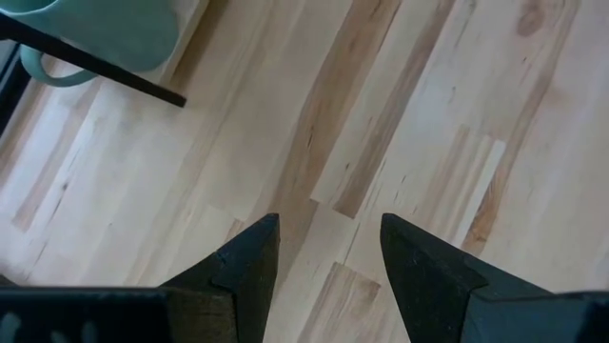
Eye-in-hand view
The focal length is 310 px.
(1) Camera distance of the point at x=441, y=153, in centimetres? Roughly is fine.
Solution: Estimated at 26 cm.
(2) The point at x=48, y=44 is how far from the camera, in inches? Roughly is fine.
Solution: Roughly 7 in from the viewpoint.
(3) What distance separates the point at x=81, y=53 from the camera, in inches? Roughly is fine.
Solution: Somewhere near 8 in.
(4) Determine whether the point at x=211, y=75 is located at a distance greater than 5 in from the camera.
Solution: yep
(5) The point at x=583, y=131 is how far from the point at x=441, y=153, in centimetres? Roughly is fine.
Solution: About 11 cm, straight-line.
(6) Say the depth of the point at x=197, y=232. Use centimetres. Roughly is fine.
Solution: I'd say 29 cm.
